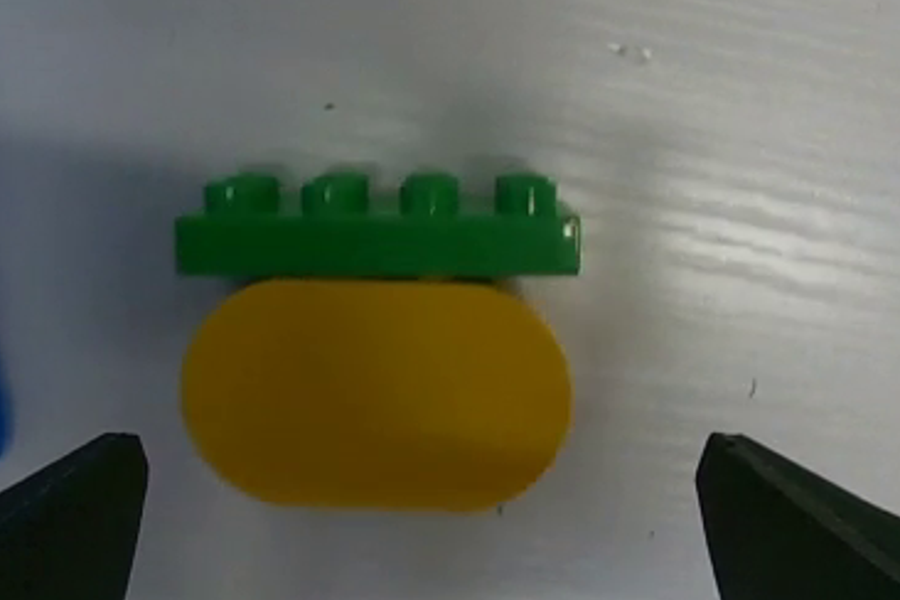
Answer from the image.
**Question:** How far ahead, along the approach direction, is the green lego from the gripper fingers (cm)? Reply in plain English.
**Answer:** About 2.8 centimetres along the axis.

